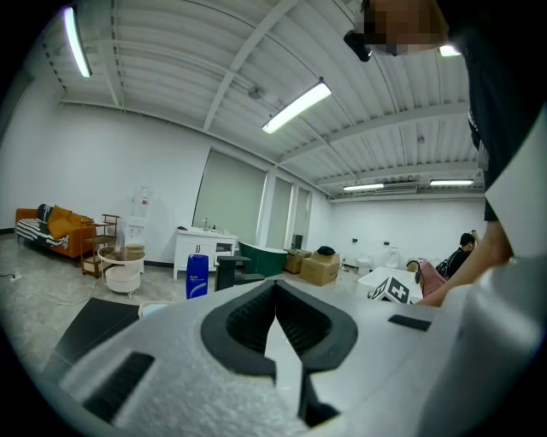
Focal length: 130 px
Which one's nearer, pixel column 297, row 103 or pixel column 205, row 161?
pixel column 297, row 103
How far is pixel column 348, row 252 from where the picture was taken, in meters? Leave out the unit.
4.29
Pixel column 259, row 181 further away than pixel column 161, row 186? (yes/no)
Yes.
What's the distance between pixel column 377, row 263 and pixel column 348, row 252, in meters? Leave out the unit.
1.09
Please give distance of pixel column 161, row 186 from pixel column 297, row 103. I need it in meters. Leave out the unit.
2.62
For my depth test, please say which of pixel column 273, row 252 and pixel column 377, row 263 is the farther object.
pixel column 377, row 263
